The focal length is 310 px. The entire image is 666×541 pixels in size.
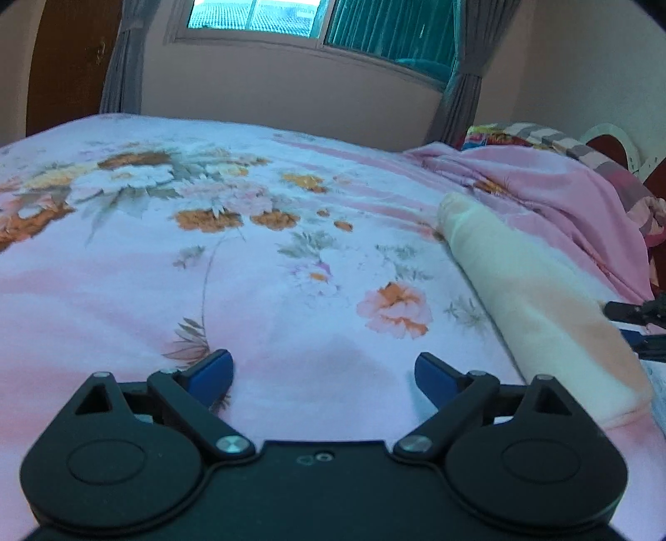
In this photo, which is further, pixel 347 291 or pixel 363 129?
pixel 363 129

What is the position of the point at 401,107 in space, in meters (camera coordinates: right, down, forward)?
(0.412, -0.956, 1.449)

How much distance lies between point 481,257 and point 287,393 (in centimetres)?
20.5

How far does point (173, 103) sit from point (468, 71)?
5.303 feet

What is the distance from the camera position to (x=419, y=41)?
164.3 centimetres

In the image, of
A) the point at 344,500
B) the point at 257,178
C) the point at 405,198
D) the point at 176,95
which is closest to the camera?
the point at 344,500

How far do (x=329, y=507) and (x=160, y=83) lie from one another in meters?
1.896

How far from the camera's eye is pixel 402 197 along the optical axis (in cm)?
42.8

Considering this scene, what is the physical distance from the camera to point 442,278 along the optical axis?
25.5 centimetres

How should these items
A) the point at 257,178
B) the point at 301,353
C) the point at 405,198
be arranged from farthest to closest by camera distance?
the point at 405,198 > the point at 257,178 > the point at 301,353

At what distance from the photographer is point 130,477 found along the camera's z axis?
0.138 ft

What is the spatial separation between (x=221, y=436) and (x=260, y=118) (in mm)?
1670

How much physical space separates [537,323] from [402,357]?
3.95 inches

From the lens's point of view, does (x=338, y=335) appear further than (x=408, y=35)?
No

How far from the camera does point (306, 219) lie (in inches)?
11.35

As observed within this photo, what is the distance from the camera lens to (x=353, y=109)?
4.750 feet

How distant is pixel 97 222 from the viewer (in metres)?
0.203

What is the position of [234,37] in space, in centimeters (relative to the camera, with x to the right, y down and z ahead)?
(-48.2, -129.8, 119.1)

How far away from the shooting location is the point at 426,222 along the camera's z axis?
372mm

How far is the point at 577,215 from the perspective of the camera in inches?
18.69

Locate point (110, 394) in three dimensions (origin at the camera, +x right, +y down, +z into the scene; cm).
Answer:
(-6.4, 3.3, 7.1)

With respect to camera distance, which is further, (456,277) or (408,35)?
(408,35)

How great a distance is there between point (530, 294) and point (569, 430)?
0.530ft
